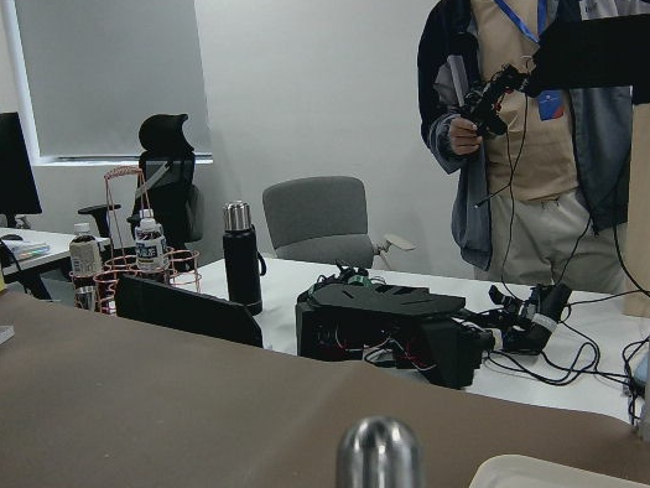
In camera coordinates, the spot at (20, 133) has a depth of 6 feet.
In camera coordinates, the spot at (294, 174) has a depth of 10 feet.
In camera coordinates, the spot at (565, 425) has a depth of 2 feet.
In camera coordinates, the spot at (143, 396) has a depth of 2 feet.
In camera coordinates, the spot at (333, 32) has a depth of 9 feet.
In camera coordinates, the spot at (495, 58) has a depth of 5 feet.
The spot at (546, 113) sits 5 feet from the camera.
